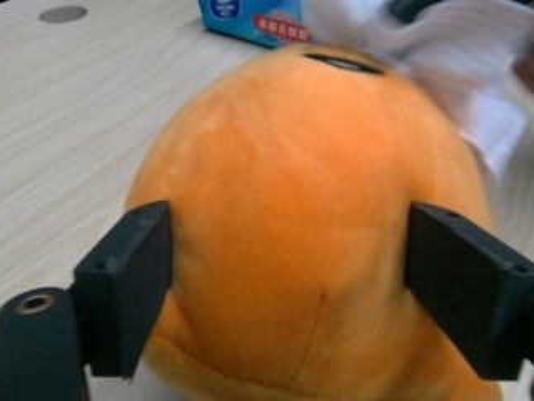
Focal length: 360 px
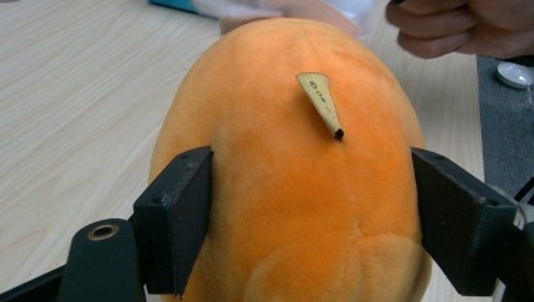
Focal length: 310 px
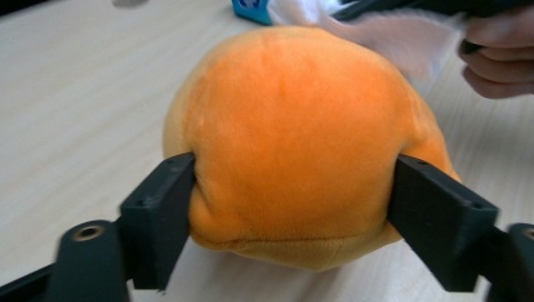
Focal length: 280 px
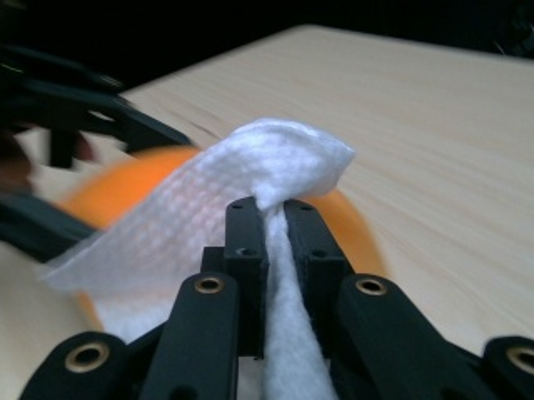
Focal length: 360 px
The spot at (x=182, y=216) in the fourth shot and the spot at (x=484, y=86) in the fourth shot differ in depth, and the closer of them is the spot at (x=182, y=216) in the fourth shot.
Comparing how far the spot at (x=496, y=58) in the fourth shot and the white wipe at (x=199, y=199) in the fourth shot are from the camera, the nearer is the white wipe at (x=199, y=199) in the fourth shot.
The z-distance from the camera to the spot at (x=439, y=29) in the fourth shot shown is 1511 mm.
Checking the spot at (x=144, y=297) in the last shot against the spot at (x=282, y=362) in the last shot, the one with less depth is the spot at (x=282, y=362) in the last shot.
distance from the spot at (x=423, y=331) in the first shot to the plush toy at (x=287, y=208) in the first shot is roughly 46 mm
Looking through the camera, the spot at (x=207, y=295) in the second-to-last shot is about 157 mm away.
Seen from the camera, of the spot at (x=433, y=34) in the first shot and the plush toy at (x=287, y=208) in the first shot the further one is the spot at (x=433, y=34) in the first shot.
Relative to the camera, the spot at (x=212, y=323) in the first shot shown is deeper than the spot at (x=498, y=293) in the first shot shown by 22 mm.
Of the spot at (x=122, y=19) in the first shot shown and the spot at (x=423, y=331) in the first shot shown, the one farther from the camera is the spot at (x=122, y=19) in the first shot shown.
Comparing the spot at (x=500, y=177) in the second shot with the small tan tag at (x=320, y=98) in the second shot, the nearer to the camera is the small tan tag at (x=320, y=98) in the second shot.
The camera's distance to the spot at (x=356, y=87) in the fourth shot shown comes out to 431 mm.
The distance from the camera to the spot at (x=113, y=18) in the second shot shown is 336 mm.
